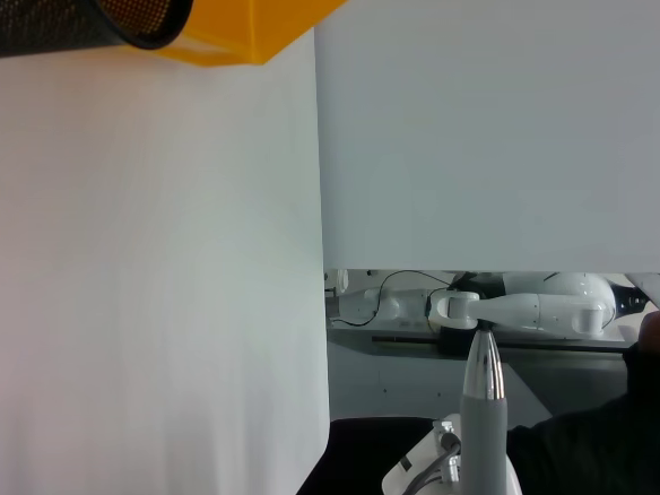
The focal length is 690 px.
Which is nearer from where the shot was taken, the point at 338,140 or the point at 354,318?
the point at 338,140

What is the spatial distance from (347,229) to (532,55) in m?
0.26

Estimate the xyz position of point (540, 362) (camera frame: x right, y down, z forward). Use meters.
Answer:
(0.609, 0.333, 2.026)

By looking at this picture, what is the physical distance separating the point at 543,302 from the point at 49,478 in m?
1.73

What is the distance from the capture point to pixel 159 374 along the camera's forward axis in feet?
1.39

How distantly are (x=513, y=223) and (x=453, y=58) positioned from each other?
18.1 centimetres

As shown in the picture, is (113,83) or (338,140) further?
(338,140)

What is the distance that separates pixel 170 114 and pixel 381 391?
5.954 ft

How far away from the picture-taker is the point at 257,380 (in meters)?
0.58

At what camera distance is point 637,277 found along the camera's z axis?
205.8 cm

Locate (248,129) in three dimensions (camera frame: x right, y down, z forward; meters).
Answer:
(-0.066, -0.096, 0.555)

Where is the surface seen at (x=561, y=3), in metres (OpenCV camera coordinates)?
(0.222, -0.235, 0.675)

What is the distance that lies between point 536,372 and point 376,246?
4.657 feet

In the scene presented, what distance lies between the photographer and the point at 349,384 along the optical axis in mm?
2173

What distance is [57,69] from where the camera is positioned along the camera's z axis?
1.084ft

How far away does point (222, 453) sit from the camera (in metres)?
0.51

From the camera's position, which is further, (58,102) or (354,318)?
(354,318)

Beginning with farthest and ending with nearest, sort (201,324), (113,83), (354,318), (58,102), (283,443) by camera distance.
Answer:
(354,318) → (283,443) → (201,324) → (113,83) → (58,102)

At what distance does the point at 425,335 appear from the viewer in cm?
211.8

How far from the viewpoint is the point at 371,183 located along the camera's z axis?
0.76 meters

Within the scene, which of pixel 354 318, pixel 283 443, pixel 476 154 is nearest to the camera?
pixel 283 443

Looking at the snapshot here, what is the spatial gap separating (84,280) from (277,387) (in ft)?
1.00

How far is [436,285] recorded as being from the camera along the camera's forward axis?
77.37 inches
